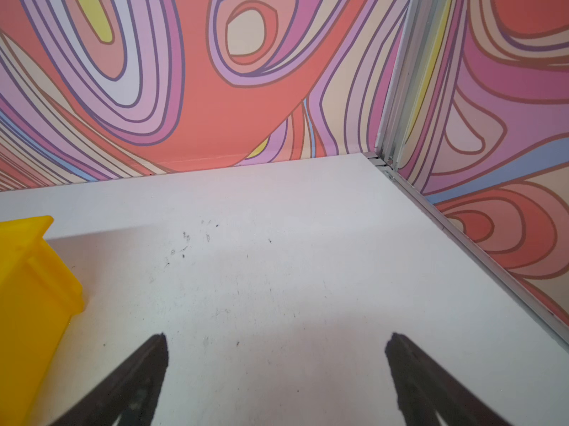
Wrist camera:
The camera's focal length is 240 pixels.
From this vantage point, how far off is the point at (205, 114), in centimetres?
39.7 centimetres
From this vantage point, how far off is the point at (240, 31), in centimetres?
34.6 centimetres
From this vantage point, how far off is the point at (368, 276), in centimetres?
24.4 centimetres
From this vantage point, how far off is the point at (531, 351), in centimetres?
19.3 centimetres
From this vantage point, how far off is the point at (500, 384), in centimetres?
17.6 centimetres
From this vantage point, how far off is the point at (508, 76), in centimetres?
28.0 centimetres
